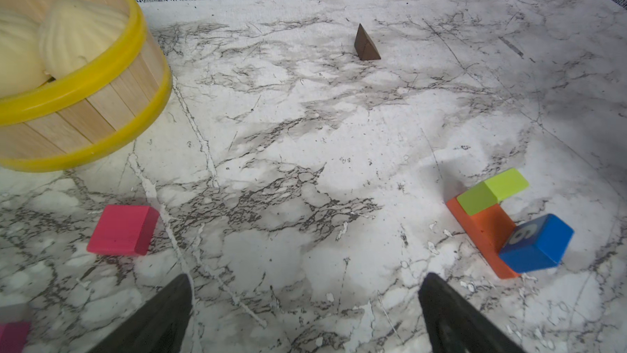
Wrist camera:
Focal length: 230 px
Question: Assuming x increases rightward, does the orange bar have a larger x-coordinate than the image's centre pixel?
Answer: yes

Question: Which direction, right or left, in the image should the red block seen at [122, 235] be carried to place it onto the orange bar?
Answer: right

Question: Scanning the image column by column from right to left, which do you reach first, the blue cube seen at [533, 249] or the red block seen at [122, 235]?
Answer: the blue cube

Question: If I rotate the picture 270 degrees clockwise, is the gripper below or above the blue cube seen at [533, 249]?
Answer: below

